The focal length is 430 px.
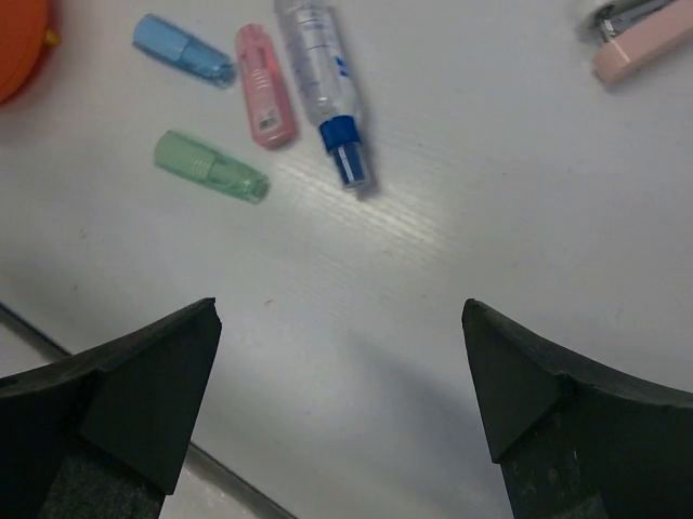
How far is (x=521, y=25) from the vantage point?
0.24 metres

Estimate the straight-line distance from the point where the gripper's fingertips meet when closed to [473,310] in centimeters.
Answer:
4.5

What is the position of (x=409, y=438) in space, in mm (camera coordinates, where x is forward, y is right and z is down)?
(242, 31, 104)

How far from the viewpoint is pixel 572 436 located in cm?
7.4

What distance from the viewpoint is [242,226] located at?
281 millimetres

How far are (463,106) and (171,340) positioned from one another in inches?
8.12

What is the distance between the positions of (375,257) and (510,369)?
0.511ft

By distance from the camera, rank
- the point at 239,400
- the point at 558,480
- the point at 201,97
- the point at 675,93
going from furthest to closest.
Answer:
1. the point at 201,97
2. the point at 239,400
3. the point at 675,93
4. the point at 558,480

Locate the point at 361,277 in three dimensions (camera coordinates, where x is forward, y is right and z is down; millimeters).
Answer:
(256, 3, 13)

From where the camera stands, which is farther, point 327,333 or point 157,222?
point 157,222

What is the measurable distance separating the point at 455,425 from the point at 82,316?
274mm

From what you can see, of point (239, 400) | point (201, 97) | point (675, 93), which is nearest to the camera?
point (675, 93)

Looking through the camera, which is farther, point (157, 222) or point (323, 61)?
point (157, 222)

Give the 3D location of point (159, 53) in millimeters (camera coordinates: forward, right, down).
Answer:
(295, -138, -143)

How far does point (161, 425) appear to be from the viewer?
0.11 meters

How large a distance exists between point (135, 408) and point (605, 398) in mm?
94

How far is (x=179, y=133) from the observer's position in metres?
0.30

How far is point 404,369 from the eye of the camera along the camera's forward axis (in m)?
0.24

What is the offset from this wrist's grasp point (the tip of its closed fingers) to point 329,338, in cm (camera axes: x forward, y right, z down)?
(11.0, -1.0, 3.1)

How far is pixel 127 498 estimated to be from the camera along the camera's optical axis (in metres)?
0.09

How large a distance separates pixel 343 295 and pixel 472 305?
0.413ft

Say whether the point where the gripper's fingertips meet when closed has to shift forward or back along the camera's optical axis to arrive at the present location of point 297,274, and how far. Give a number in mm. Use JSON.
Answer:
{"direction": "forward", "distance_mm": 118}

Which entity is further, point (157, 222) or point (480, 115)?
point (157, 222)

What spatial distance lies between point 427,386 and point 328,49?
20.3cm

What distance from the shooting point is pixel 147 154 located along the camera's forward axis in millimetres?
306

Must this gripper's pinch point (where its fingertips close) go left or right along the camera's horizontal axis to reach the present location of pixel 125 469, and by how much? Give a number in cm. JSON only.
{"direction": "left", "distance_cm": 4.4}

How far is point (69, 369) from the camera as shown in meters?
0.09
